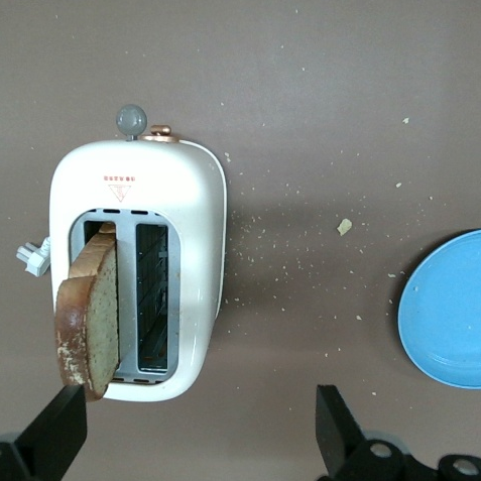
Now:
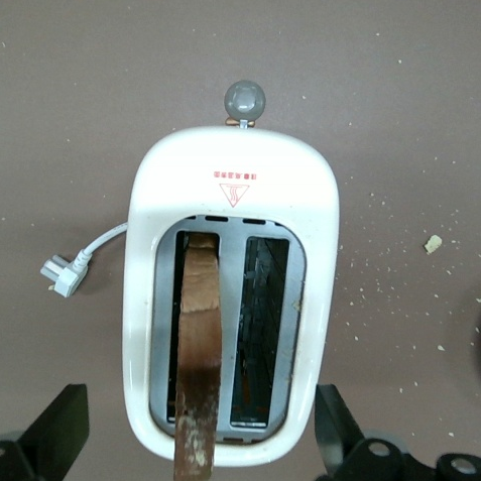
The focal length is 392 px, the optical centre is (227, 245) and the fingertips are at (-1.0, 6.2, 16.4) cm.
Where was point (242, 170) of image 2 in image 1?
[124, 174]
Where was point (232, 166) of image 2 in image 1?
[117, 172]
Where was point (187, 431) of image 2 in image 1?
[64, 358]
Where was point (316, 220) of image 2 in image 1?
[183, 210]
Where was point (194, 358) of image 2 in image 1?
[65, 308]
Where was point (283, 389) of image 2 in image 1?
[175, 341]
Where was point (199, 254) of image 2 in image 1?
[100, 238]
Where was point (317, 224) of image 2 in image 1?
[184, 213]
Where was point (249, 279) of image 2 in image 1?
[163, 258]
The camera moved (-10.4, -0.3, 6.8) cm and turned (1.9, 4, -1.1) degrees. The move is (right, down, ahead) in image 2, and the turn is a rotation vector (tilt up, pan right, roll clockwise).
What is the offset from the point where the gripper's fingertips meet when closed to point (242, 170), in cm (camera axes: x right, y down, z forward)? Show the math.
In image 1: (124, 174)
Lens distortion: small
Corrected for the turn = (124, 174) rotated by (-1.9, -4, 1.1) degrees = (96, 184)
Parallax in x = 96 − 242 = -146 px
Pixels from centre = 96 − 227 = -131 px
Depth = (focal length × move right − pixels from centre × move ahead) ÷ parallax = (392 × (-10.4) − (-131) × 6.8) ÷ (-146) = (-4076.8 − (-890.8)) ÷ (-146) = -3186 ÷ (-146) = 21.8 cm
Right of the camera = (x − centre x) × depth ÷ focal length = (242 − 227) × 21.8 ÷ 392 = 0.8 cm
Down from the camera = (y − centre y) × depth ÷ focal length = (170 − 245) × 21.8 ÷ 392 = -4.2 cm
Offset = (right, down, depth) − fingertips = (0.8, -4.2, 21.8) − (-1.0, 6.2, 16.4) = (1.8, -10.4, 5.4) cm
Would the fingertips close on that exact spot? no
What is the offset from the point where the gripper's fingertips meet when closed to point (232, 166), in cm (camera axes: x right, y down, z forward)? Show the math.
In image 1: (117, 172)
Lens distortion: small
Corrected for the turn = (117, 172) rotated by (-1.9, -4, 1.1) degrees = (89, 182)
Parallax in x = 89 − 232 = -143 px
Pixels from centre = 89 − 227 = -138 px
Depth = (focal length × move right − pixels from centre × move ahead) ÷ parallax = (392 × (-10.4) − (-138) × 6.8) ÷ (-143) = (-4076.8 − (-938.4)) ÷ (-143) = -3138.4 ÷ (-143) = 21.9 cm
Right of the camera = (x − centre x) × depth ÷ focal length = (232 − 227) × 21.9 ÷ 392 = 0.3 cm
Down from the camera = (y − centre y) × depth ÷ focal length = (166 − 245) × 21.9 ÷ 392 = -4.4 cm
Offset = (right, down, depth) − fingertips = (0.3, -4.4, 21.9) − (-1.0, 6.2, 16.4) = (1.3, -10.6, 5.5) cm
Would the fingertips close on that exact spot? no
